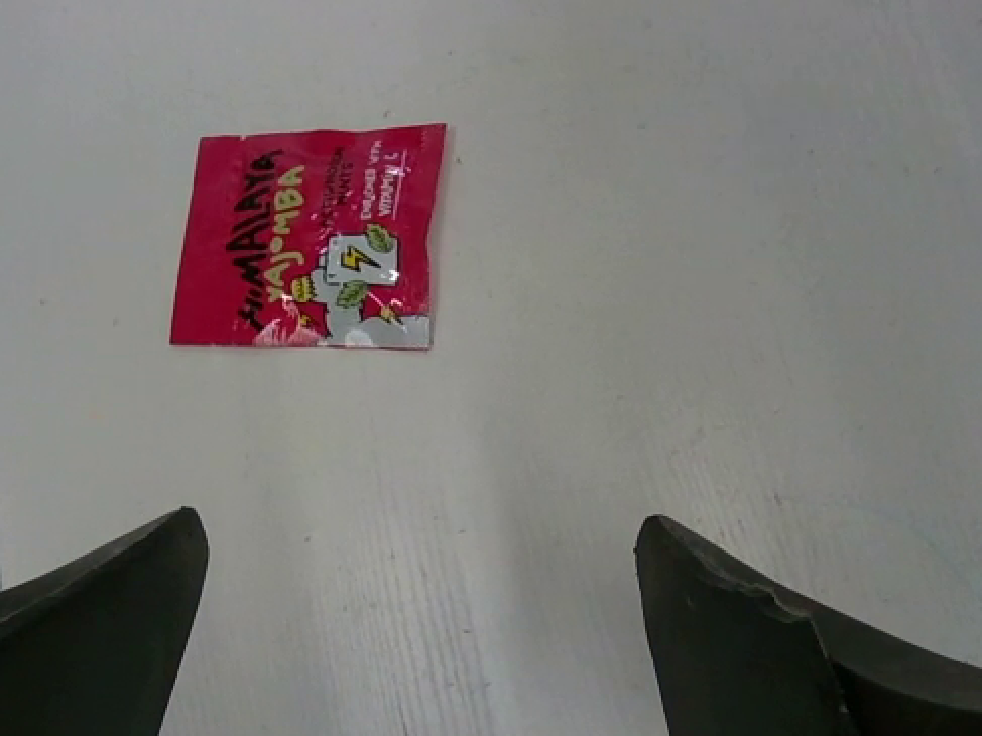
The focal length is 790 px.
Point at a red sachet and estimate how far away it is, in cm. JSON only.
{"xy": [305, 242], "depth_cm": 30.5}
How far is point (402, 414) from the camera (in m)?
0.292
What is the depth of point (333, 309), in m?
0.301
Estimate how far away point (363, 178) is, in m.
0.304
